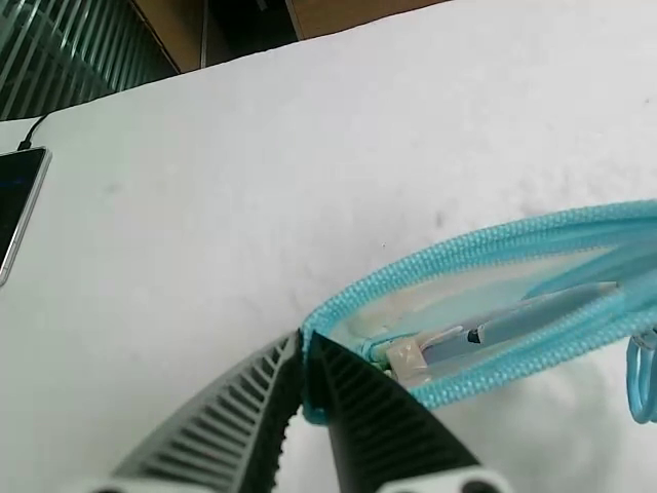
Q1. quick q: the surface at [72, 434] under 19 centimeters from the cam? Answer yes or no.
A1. no

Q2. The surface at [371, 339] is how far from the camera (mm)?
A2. 164 millimeters

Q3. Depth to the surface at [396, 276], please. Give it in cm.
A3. 15.7 centimeters

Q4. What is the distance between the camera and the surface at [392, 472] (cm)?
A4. 8.6 centimeters

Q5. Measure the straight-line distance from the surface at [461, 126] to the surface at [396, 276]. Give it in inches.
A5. 8.0 inches

